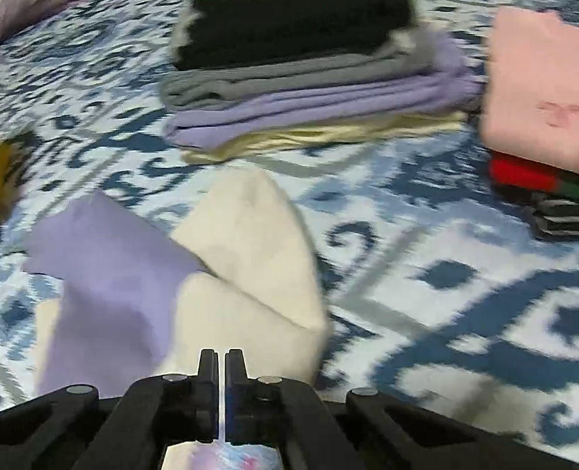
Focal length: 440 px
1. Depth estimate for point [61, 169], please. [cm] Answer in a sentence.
From the lens, point [61, 169] is about 46 cm away.
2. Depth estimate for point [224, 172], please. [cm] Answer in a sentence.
From the lens, point [224, 172] is about 39 cm away.
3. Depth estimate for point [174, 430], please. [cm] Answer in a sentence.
From the lens, point [174, 430] is about 9 cm away.
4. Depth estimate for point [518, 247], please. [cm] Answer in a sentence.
From the lens, point [518, 247] is about 30 cm away.
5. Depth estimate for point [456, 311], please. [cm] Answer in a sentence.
From the lens, point [456, 311] is about 28 cm away.
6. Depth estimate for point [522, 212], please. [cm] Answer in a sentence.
From the lens, point [522, 212] is about 32 cm away.
